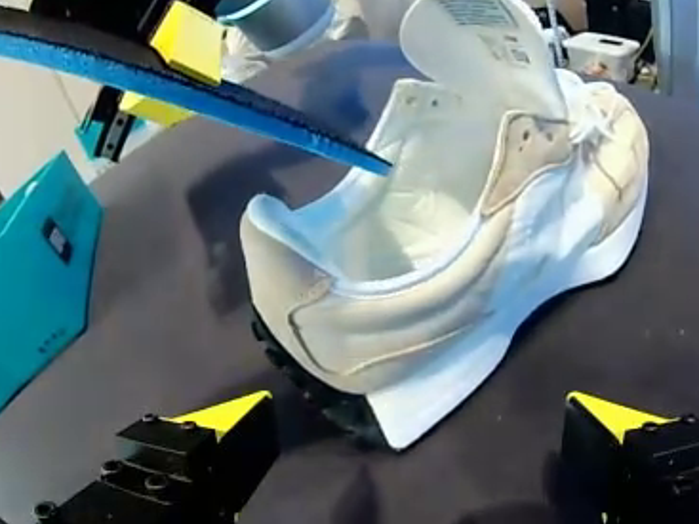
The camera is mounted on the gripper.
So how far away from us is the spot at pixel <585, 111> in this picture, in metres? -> 0.173 m.
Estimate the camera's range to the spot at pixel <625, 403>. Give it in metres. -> The camera is 0.150 m from the spot at pixel <625, 403>.
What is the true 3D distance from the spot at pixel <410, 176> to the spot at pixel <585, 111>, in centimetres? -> Estimated: 10.1 cm.
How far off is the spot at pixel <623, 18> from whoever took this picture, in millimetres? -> The camera is 1634 mm from the spot at pixel <623, 18>.
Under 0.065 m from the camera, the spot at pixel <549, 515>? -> no
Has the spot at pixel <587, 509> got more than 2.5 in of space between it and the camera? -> yes
